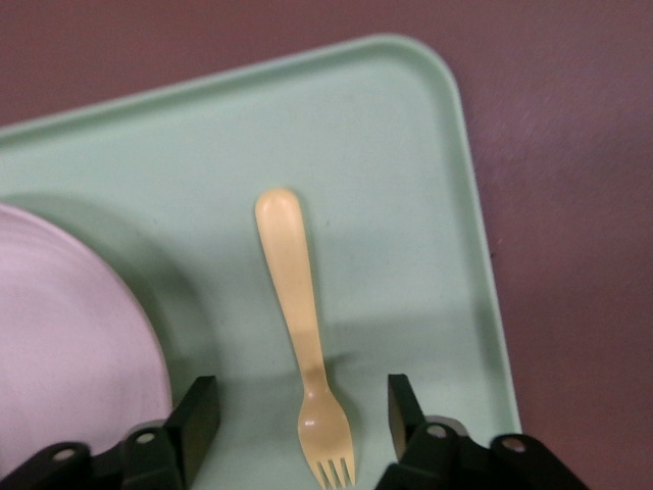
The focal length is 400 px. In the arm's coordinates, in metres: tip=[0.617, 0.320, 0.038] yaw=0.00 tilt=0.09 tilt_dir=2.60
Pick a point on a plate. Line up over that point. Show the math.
Plate: pixel (61, 348)
Where the gripper would land: (311, 363)
Error right in the image ~ -0.130 m
Error up in the image ~ 0.006 m
Image right, in the arm's axes = (cos(yaw), sin(yaw)) = (cos(0.00), sin(0.00)) = (1.000, 0.000)
Image up, in the arm's axes = (-sin(yaw), cos(yaw)) = (0.000, 1.000)
Move = error right * image right + error up * image up = -0.130 * (1.000, 0.000) + 0.006 * (0.000, 1.000) = (-0.130, 0.006) m
Goal = tip + move = (0.617, 0.320) + (-0.130, 0.006) = (0.487, 0.326) m
Distance to move = sqrt((-0.130)**2 + 0.006**2) = 0.130 m
Lined up before moving (within 0.02 m)? 0.130 >= 0.02, so no
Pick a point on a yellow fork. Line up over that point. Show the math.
Yellow fork: pixel (303, 331)
Where the gripper would land: (311, 363)
Error right in the image ~ -0.004 m
Error up in the image ~ 0.016 m
Image right, in the arm's axes = (cos(yaw), sin(yaw)) = (cos(0.00), sin(0.00)) = (1.000, 0.000)
Image up, in the arm's axes = (-sin(yaw), cos(yaw)) = (0.000, 1.000)
Move = error right * image right + error up * image up = -0.004 * (1.000, 0.000) + 0.016 * (0.000, 1.000) = (-0.004, 0.016) m
Goal = tip + move = (0.617, 0.320) + (-0.004, 0.016) = (0.613, 0.336) m
Distance to move = sqrt((-0.004)**2 + 0.016**2) = 0.016 m
Lined up before moving (within 0.02 m)? 0.016 < 0.02, so yes
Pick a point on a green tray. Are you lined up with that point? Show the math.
Green tray: pixel (398, 184)
Where the gripper would land: (311, 363)
Error right in the image ~ 0.042 m
Error up in the image ~ 0.087 m
Image right, in the arm's axes = (cos(yaw), sin(yaw)) = (cos(0.00), sin(0.00)) = (1.000, 0.000)
Image up, in the arm's axes = (-sin(yaw), cos(yaw)) = (0.000, 1.000)
Move = error right * image right + error up * image up = 0.042 * (1.000, 0.000) + 0.087 * (0.000, 1.000) = (0.042, 0.087) m
Goal = tip + move = (0.617, 0.320) + (0.042, 0.087) = (0.659, 0.407) m
Distance to move = sqrt(0.042**2 + 0.087**2) = 0.097 m
Lined up (within 0.02 m)? 0.097 >= 0.02, so no
